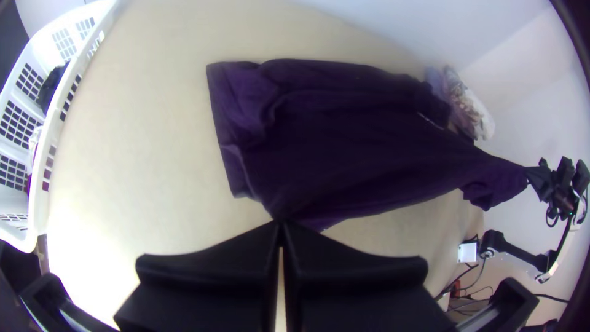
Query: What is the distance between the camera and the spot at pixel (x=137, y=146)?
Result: 0.241 m
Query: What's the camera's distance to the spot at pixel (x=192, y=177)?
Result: 0.258 m
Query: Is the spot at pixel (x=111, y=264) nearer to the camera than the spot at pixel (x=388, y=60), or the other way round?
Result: the spot at pixel (x=111, y=264)
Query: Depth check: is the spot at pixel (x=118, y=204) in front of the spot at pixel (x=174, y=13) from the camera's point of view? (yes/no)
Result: yes
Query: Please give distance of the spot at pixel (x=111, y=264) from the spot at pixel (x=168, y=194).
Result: 0.130 m
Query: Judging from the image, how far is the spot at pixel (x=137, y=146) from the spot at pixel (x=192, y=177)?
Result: 0.093 m
